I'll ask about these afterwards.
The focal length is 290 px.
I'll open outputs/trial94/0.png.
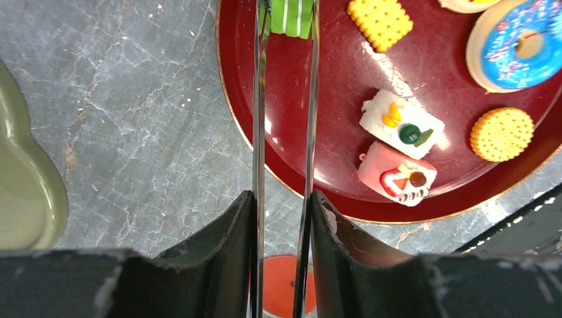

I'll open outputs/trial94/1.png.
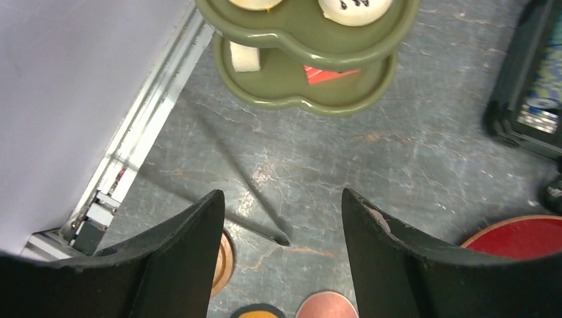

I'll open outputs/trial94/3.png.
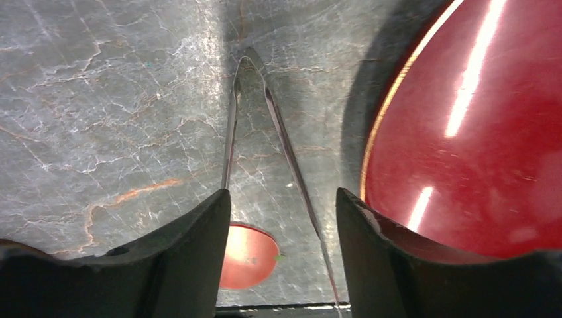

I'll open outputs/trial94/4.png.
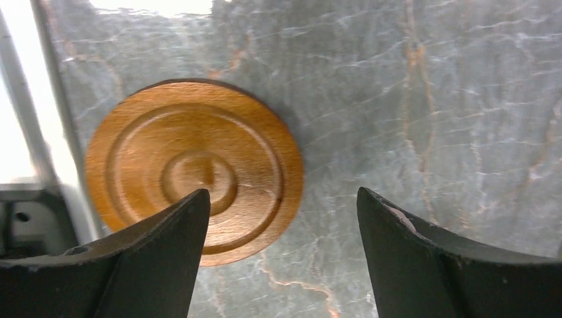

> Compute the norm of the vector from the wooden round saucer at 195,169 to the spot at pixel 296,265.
0.098m
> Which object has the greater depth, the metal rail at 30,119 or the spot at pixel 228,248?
The spot at pixel 228,248
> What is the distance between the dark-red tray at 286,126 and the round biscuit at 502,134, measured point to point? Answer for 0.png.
0.185m
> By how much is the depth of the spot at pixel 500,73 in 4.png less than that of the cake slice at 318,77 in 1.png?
0.235m
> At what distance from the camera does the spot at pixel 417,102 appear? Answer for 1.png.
0.394m
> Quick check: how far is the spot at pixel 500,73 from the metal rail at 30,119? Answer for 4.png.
0.238m
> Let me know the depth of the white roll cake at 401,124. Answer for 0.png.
0.202m
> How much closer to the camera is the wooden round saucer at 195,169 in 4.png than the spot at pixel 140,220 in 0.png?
0.149m
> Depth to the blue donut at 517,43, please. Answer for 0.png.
0.205m
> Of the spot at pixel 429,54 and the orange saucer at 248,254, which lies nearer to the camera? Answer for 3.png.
The spot at pixel 429,54
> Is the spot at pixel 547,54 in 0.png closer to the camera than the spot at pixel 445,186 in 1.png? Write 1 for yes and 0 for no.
1
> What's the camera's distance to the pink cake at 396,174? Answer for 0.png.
0.210m
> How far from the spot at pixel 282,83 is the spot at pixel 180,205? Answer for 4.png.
0.074m
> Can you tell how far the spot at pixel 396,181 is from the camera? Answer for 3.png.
0.213m
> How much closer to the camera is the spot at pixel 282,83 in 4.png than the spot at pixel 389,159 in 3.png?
0.061m
